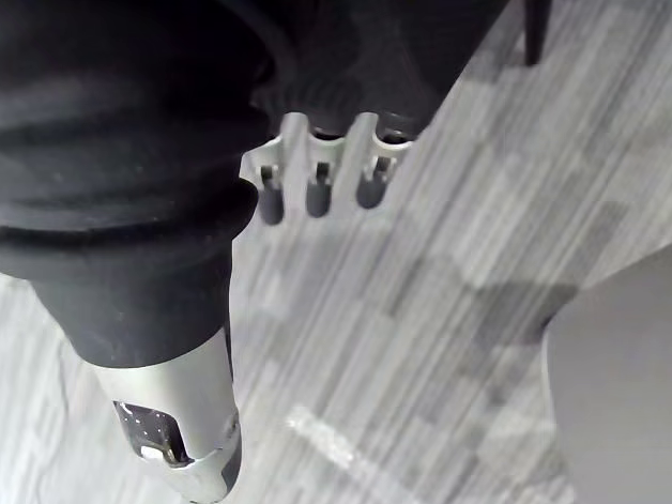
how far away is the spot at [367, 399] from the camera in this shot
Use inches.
approx. 26.1 inches
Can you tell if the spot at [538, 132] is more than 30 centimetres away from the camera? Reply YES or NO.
YES
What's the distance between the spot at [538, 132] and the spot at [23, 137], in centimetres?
approx. 67.3 centimetres
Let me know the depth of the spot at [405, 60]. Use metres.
approx. 0.142 metres
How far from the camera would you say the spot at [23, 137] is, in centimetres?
approx. 8.1 centimetres
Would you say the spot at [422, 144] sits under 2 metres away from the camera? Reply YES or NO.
YES
